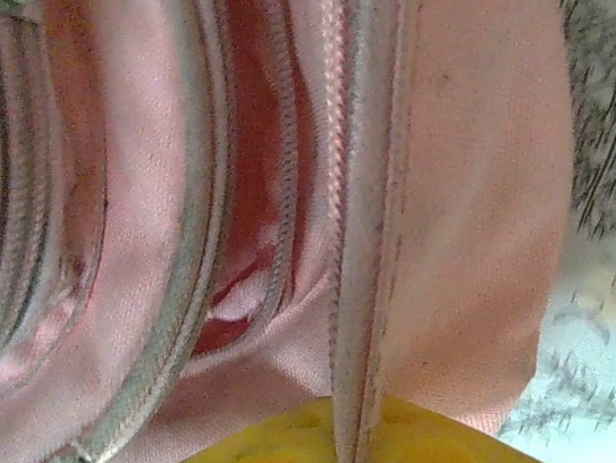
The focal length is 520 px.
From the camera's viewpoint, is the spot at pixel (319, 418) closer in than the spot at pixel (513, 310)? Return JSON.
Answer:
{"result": true}
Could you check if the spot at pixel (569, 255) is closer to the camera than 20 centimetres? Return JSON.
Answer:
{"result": true}
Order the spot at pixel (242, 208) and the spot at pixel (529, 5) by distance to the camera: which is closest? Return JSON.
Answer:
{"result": "spot at pixel (529, 5)"}
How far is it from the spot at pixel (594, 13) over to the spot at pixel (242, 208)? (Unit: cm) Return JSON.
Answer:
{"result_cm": 8.8}
